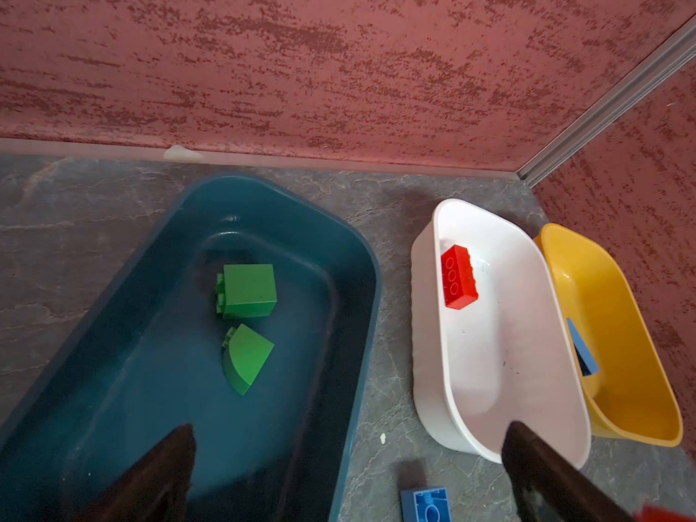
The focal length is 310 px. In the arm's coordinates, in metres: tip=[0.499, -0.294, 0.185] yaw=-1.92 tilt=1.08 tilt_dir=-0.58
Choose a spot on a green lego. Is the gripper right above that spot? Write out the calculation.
Green lego: pixel (248, 348)
Where the gripper would land: (252, 464)
Gap right in the image ~ -0.019 m
Gap up in the image ~ 0.064 m
Image right, in the arm's axes = (cos(yaw), sin(yaw)) = (cos(-1.92), sin(-1.92)) = (-0.342, -0.940)
Image up, in the arm's axes = (-sin(yaw), cos(yaw)) = (0.940, -0.342)
Move = gap right * image right + gap up * image up = -0.019 * (-0.342, -0.940) + 0.064 * (0.940, -0.342) = (0.067, -0.004) m
Goal = tip + move = (0.499, -0.294) + (0.067, -0.004) = (0.566, -0.298) m
Length of the move = sqrt(0.067**2 + (-0.004)**2) = 0.067 m
Lined up (within 0.02 m)? 0.067 >= 0.02, so no
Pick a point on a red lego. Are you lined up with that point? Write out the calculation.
Red lego: pixel (459, 284)
Where the gripper would land: (252, 464)
Gap right in the image ~ 0.193 m
Gap up in the image ~ 0.159 m
Image right, in the arm's axes = (cos(yaw), sin(yaw)) = (cos(-1.92), sin(-1.92)) = (-0.342, -0.940)
Image up, in the arm's axes = (-sin(yaw), cos(yaw)) = (0.940, -0.342)
Move = gap right * image right + gap up * image up = 0.193 * (-0.342, -0.940) + 0.159 * (0.940, -0.342) = (0.083, -0.236) m
Goal = tip + move = (0.499, -0.294) + (0.083, -0.236) = (0.582, -0.530) m
Length of the move = sqrt(0.083**2 + (-0.236)**2) = 0.250 m
Lined up (within 0.02 m)? 0.250 >= 0.02, so no
